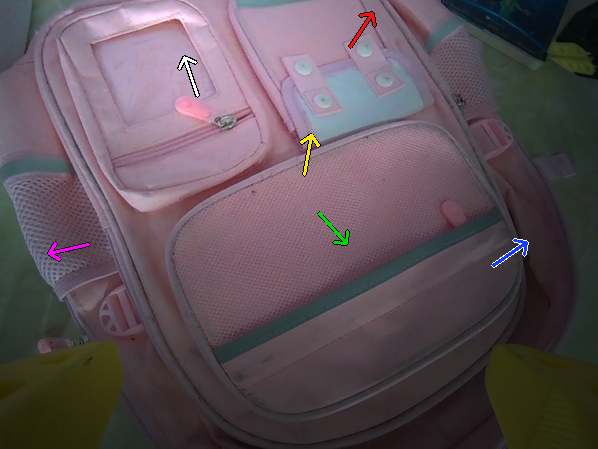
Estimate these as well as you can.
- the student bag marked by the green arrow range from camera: 234 mm
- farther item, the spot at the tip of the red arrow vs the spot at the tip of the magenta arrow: The spot at the tip of the red arrow
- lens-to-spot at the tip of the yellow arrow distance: 258 mm
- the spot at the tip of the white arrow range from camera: 268 mm
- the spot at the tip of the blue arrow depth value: 278 mm
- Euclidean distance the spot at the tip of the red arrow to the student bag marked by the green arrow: 204 mm
